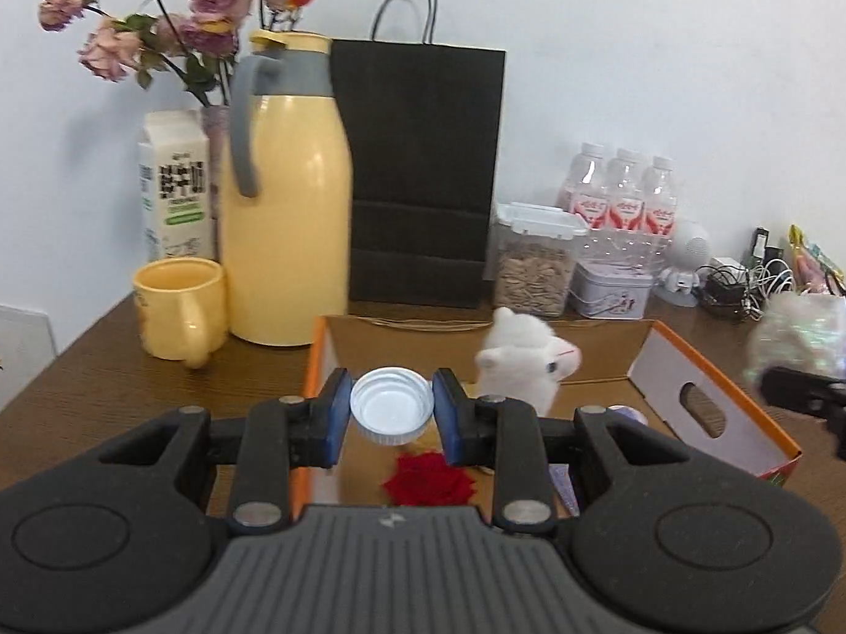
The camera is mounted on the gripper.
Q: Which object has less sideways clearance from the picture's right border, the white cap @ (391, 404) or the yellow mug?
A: The white cap
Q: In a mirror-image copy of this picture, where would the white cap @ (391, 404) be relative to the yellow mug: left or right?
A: Left
